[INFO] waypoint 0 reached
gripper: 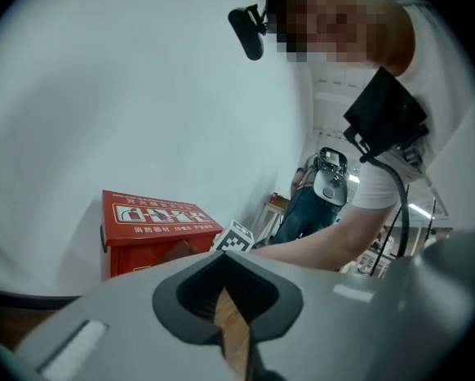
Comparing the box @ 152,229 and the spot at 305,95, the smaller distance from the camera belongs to the box @ 152,229.
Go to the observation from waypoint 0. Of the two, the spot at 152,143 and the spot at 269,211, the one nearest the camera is the spot at 152,143.
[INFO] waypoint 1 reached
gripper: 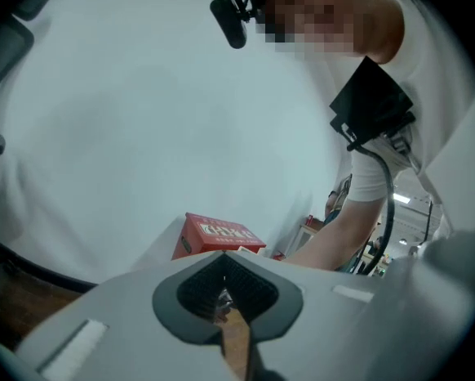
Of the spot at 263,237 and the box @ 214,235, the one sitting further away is the spot at 263,237.
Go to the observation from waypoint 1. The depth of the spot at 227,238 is 0.393 metres.
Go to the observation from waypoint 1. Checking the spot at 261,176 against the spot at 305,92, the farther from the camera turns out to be the spot at 305,92.
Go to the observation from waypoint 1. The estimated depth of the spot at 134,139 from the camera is 0.310 metres.
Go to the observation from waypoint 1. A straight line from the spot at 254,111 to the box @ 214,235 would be 0.594 metres long.
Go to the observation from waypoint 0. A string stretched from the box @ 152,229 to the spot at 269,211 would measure 1.345 metres.
